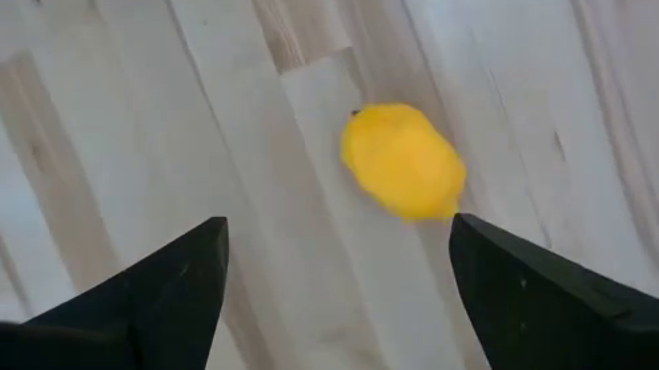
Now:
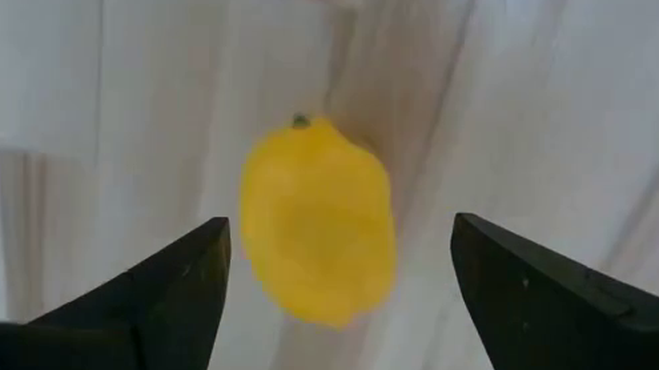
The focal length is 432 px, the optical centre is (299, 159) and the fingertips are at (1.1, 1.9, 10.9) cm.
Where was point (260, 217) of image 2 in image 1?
[363, 167]
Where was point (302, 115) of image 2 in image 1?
[354, 110]
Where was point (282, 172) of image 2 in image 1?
[361, 138]
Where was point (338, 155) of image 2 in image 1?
[391, 114]
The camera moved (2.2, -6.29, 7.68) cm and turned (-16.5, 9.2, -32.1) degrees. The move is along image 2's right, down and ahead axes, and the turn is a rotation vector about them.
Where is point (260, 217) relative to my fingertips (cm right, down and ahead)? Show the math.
Same point in image 1: (363, 167)
Lens distortion: small
Corrected for the turn = (363, 167) rotated by (16.5, -9.2, 32.1) degrees = (317, 61)
Disparity in y = 61 - 217 = -156 px
Pixels from centre = 61 - 159 = -98 px
Depth = (focal length × move down - pixels from centre × move ahead) / disparity = (432 × (-6.29) - (-98) × 7.68) / (-156) = (-2717.28 - (-752.64)) / (-156) = -1964.64 / (-156) = 12.6 cm
Right of the camera = (x - centre x) × depth / focal length = (260 - 299) × 12.6 / 432 = -1.1 cm
Down from the camera = (y - centre y) × depth / focal length = (217 - 159) × 12.6 / 432 = 1.7 cm
From the fingertips = (right, down, depth) - fingertips = (-1.1, 1.7, 12.6) - (1.1, 1.9, 10.9) = (-2.2, -0.2, 1.7) cm
Would the fingertips close on that exact spot? no
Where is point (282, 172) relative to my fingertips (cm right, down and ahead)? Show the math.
Same point in image 1: (361, 138)
Lens distortion: small
Corrected for the turn = (361, 138) rotated by (16.5, -9.2, 32.1) degrees = (332, 35)
Disparity in y = 35 - 172 = -137 px
Pixels from centre = 35 - 159 = -124 px
Depth = (focal length × move down - pixels from centre × move ahead) / disparity = (432 × (-6.29) - (-124) × 7.68) / (-137) = (-2717.28 - (-952.32)) / (-137) = -1764.96 / (-137) = 12.9 cm
Right of the camera = (x - centre x) × depth / focal length = (282 - 299) × 12.9 / 432 = -0.5 cm
Down from the camera = (y - centre y) × depth / focal length = (172 - 159) × 12.9 / 432 = 0.4 cm
From the fingertips = (right, down, depth) - fingertips = (-0.5, 0.4, 12.9) - (1.1, 1.9, 10.9) = (-1.6, -1.5, 2.0) cm
Would the fingertips close on that exact spot? no
